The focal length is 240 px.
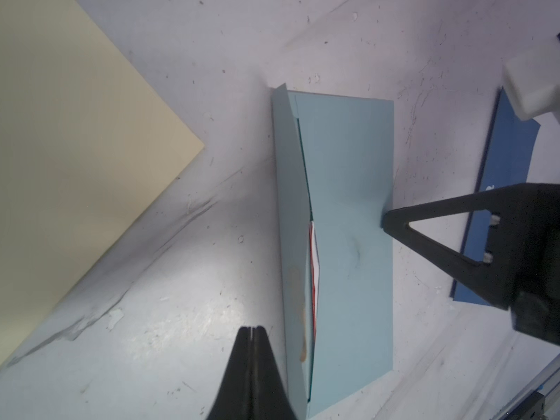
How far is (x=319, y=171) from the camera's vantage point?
0.17 meters

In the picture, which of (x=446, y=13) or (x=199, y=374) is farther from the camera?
(x=446, y=13)

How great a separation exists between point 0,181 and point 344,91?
0.20 metres

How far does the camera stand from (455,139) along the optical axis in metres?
0.25

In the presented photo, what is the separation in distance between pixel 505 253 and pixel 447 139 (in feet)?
0.43

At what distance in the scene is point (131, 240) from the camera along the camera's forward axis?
11.3 centimetres

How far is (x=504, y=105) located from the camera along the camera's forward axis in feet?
0.92

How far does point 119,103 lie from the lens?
0.342ft

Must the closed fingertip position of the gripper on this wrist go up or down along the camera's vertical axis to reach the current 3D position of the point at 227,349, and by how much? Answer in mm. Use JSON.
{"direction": "down", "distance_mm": 33}

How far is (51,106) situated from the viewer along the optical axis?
91mm

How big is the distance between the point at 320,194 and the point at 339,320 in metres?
0.10

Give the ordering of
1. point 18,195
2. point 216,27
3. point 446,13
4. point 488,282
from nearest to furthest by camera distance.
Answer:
point 18,195, point 216,27, point 488,282, point 446,13

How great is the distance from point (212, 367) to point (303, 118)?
0.16m

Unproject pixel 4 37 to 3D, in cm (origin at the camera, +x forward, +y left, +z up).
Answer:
(8.2, 11.1, 6.5)

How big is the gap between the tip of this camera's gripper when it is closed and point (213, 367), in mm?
72

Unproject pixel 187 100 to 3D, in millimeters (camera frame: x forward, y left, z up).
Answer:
(120, 50, 55)

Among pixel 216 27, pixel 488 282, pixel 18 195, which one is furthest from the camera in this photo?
pixel 488 282

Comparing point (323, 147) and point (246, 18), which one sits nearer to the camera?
point (246, 18)

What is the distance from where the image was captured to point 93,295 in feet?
0.35

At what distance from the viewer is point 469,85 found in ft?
0.82

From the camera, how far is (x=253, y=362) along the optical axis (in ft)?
0.24

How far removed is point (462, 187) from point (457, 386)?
21.8cm

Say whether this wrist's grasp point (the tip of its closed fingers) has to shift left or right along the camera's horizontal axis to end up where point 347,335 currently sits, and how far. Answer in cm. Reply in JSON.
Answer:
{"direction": "right", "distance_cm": 6.4}

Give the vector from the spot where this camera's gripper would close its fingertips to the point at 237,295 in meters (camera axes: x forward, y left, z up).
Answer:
(0.052, 0.017, -0.001)

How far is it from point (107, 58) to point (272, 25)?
0.09m

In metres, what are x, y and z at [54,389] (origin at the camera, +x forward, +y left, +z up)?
(0.103, 0.110, -0.082)

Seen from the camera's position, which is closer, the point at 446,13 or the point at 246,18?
the point at 246,18
